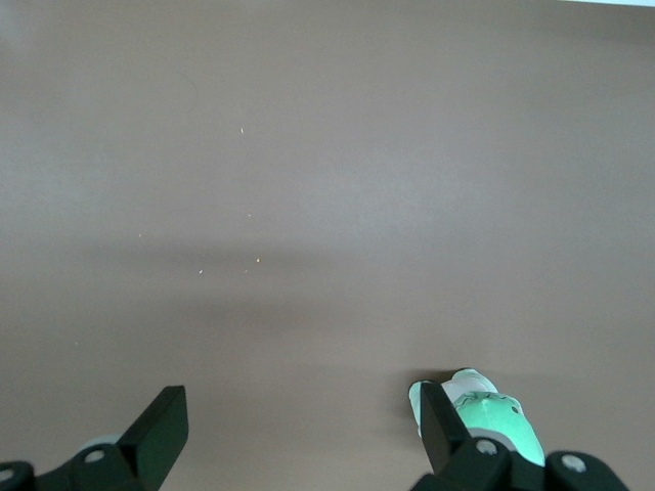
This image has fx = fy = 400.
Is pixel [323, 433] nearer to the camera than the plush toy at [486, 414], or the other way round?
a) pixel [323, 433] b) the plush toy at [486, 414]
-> b
